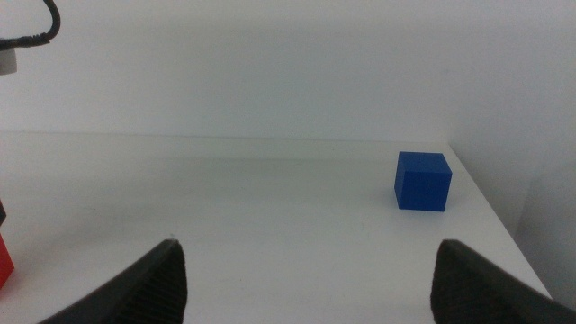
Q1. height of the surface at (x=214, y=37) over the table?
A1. It's 6.1 in up.

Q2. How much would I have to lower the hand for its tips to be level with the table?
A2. The drop is 7.2 in.

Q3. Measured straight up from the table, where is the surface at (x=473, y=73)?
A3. It's 4.6 in up.

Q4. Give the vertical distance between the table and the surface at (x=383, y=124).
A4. Its height is 1.2 in.

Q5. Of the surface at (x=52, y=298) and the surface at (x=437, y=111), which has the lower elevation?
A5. It's the surface at (x=52, y=298).

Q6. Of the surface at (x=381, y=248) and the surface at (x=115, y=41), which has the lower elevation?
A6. The surface at (x=381, y=248) is lower.

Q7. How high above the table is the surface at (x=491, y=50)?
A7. Its height is 5.9 in.

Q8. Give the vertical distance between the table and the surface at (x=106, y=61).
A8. It's 4.5 in up.

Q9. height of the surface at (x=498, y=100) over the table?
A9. Its height is 3.0 in.

